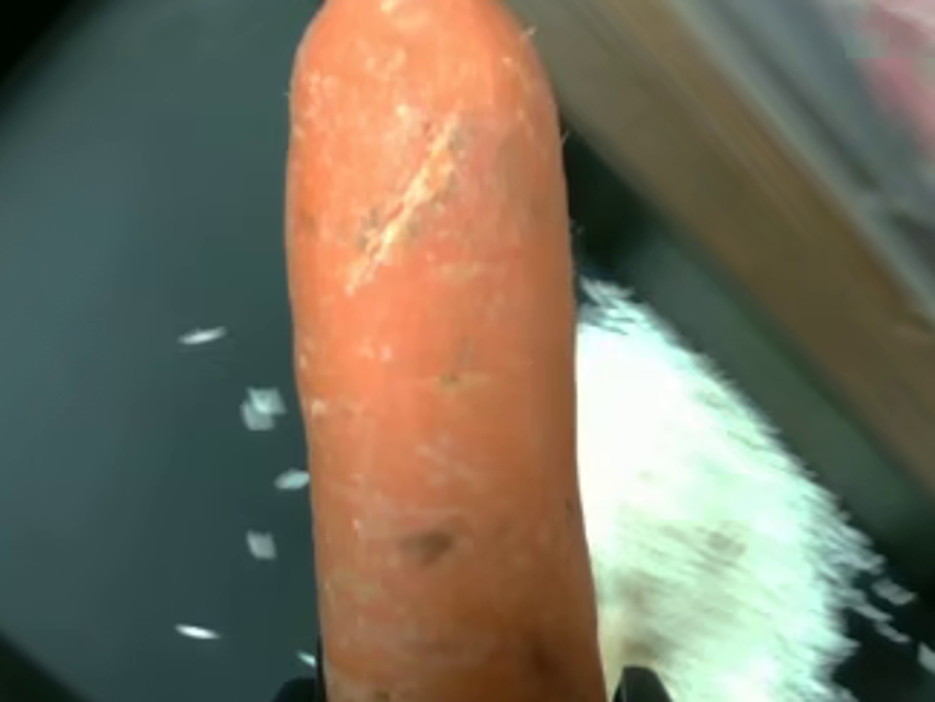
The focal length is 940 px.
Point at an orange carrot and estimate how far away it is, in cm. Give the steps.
Pixel: (431, 281)
Endpoints: (310, 436), (572, 420)
Apparent span = sqrt((572 - 310)^2 + (436 - 420)^2) = 262 px
Actual span: about 2.2 cm
Distance from the camera = focal length * actual span / apparent span = 940 * 2.2 / 262 = 7.9 cm
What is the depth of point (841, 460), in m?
0.212
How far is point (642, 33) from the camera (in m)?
0.196
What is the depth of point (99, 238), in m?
0.194
